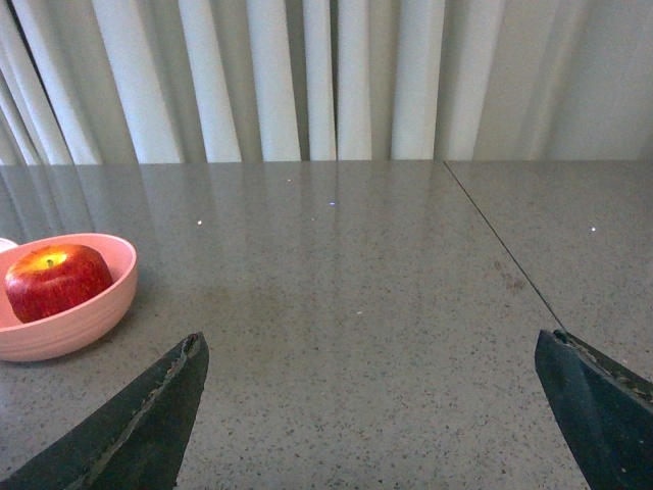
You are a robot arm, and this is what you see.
**Question:** Is the bowl located at (55, 336) within a radius of 60 cm around the gripper fingertips?
**Answer:** yep

**Question:** With respect to the gripper, is the apple located on the left or on the right?
**Answer:** left

**Question:** how far is the apple in front of gripper along the direction its pointing
(in centimeters)
**Answer:** 18.0 cm

